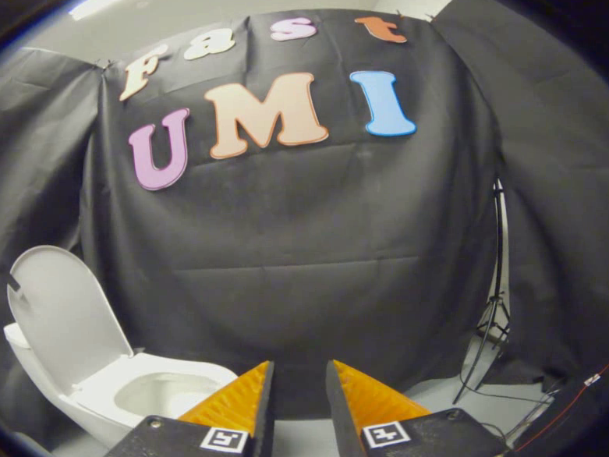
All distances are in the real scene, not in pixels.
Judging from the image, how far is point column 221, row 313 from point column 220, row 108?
Around 32.5 inches.
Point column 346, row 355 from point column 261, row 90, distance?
Around 43.8 inches.
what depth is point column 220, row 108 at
Around 29.6 inches.
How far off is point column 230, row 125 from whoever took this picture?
Around 29.8 inches.
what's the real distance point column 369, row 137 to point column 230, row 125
Around 18.1 inches.
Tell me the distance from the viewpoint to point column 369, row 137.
Around 29.7 inches.
